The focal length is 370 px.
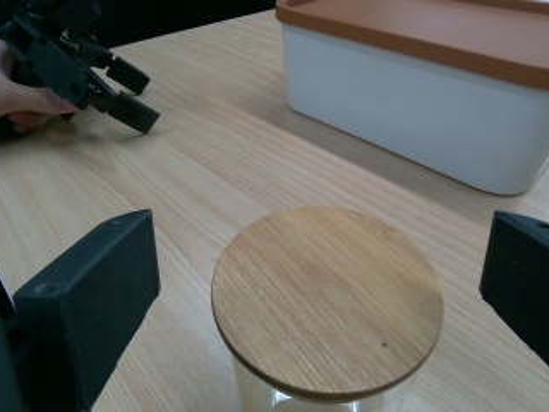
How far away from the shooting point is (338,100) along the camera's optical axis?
1.068 ft

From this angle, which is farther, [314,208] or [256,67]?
[256,67]

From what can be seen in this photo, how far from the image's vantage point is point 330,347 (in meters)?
0.094

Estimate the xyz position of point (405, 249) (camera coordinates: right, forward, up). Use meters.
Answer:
(0.042, 0.118, -0.014)

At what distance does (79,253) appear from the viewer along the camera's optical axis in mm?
72

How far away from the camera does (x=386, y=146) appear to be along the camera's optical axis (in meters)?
0.313

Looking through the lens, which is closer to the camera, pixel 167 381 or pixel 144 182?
pixel 167 381

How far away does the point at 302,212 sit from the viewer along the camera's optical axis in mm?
134

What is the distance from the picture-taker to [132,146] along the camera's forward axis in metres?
0.334

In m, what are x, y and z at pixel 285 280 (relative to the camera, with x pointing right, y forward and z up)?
(0.003, 0.110, -0.022)

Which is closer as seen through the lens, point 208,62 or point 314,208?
point 314,208

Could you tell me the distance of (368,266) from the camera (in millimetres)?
113

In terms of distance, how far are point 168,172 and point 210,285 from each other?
4.87 inches

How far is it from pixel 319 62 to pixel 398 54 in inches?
3.05

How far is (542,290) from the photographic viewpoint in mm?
75

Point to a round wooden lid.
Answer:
(326, 301)

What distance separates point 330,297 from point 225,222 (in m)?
0.158

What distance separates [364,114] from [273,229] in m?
0.219

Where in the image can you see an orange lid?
(469, 42)
